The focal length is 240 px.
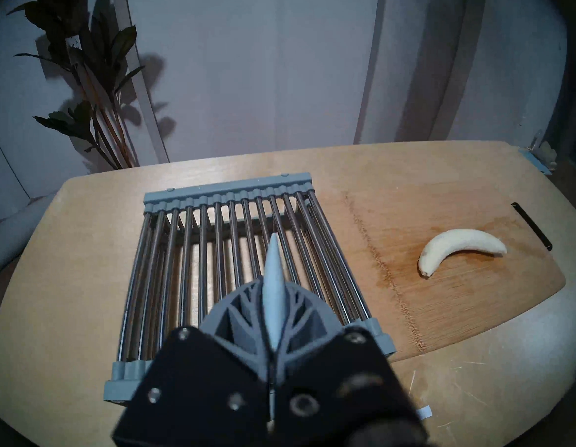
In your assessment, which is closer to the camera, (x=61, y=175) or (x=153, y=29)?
(x=153, y=29)

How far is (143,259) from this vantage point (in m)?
0.228

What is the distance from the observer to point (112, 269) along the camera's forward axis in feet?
1.000

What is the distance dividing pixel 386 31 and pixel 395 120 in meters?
0.645

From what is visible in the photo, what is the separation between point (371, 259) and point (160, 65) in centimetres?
154.0

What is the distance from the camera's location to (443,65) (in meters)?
1.497

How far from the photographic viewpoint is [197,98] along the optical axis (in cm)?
137.7

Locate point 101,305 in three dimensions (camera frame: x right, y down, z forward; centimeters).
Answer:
(-23.7, 10.6, 26.8)

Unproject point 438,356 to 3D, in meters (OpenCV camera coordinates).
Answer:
(0.168, 0.147, 0.244)

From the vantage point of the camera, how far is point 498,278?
292 millimetres

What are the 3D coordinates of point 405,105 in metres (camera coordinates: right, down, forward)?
(0.878, -0.867, 1.686)

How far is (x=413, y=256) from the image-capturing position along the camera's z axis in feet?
1.040

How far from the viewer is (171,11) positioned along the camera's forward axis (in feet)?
3.339

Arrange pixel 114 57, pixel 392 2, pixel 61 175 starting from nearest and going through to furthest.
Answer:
pixel 114 57 → pixel 392 2 → pixel 61 175

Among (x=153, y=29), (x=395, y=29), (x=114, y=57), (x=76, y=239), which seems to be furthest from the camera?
(x=395, y=29)

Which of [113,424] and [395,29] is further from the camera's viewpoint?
[395,29]

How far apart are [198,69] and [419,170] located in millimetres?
1354

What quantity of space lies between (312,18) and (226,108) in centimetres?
72.2

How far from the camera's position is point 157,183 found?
441mm

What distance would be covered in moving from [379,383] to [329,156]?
1.624 feet

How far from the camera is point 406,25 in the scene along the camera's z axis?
1283mm

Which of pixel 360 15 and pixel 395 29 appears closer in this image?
pixel 360 15

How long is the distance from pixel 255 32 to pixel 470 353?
5.171 ft
